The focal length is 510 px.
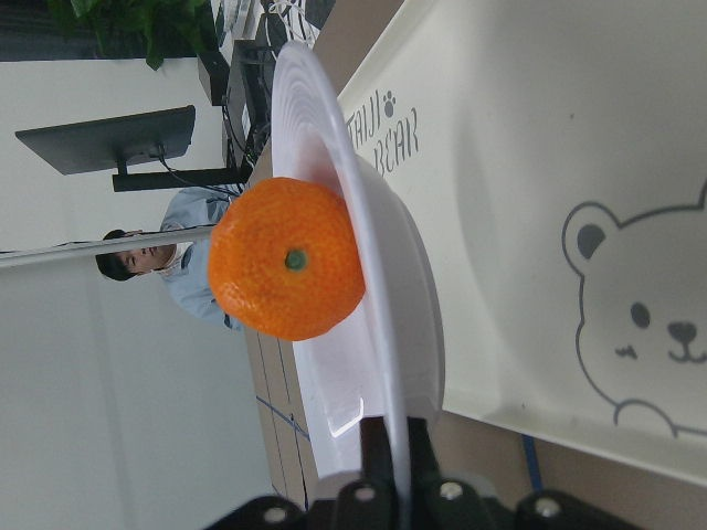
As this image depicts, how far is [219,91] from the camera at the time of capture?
126.0 centimetres

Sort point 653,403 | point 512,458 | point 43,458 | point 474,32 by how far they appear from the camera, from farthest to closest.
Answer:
point 43,458 > point 512,458 > point 474,32 > point 653,403

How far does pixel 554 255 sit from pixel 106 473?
237.0 centimetres

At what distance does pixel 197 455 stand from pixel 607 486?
2.300 meters

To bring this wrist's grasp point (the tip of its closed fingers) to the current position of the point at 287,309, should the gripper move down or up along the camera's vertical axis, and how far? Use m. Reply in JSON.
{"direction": "up", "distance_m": 0.044}

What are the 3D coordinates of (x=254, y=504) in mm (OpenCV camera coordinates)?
(-22, 51, 107)

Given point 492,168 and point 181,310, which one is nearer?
point 492,168

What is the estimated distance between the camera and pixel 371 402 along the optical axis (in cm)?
23.7

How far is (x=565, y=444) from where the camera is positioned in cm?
25.0

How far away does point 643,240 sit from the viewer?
0.204 metres

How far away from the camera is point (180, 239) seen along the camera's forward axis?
4.365 ft

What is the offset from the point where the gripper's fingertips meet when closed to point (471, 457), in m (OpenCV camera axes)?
(0.068, 0.079, 0.201)

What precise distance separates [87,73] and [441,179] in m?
2.558

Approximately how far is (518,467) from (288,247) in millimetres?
221

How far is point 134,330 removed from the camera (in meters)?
2.228

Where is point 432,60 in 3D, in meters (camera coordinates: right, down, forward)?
(0.046, -0.128, 0.324)

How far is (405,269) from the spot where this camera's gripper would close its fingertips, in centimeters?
5.8

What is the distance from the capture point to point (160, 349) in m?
2.253

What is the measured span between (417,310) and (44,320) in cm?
237.1

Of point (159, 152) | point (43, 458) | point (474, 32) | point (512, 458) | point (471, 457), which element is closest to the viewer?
point (474, 32)

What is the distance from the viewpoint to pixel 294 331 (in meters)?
0.180

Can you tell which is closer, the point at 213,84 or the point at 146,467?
the point at 213,84

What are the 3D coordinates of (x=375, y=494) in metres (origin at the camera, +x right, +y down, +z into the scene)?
(0.003, 0.051, 0.112)

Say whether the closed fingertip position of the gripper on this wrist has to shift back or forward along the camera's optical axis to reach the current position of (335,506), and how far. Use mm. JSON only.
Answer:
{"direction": "back", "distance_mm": 45}

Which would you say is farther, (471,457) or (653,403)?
(471,457)

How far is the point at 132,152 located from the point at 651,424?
1.204 m

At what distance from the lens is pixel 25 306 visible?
2100 mm
